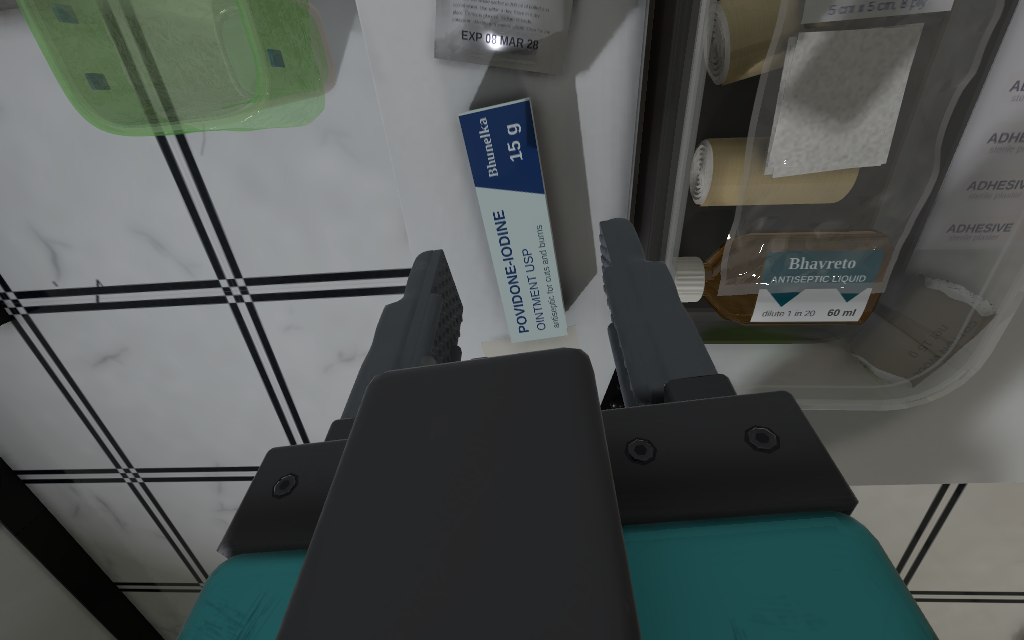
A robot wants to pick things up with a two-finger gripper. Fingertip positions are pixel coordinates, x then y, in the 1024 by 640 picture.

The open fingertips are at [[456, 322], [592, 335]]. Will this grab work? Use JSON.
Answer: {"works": false, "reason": "off_balance"}

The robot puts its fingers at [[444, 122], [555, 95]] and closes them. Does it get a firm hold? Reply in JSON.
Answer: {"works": false, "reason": "off_balance"}

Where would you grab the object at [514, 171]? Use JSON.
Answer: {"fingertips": [[472, 233], [571, 215]]}

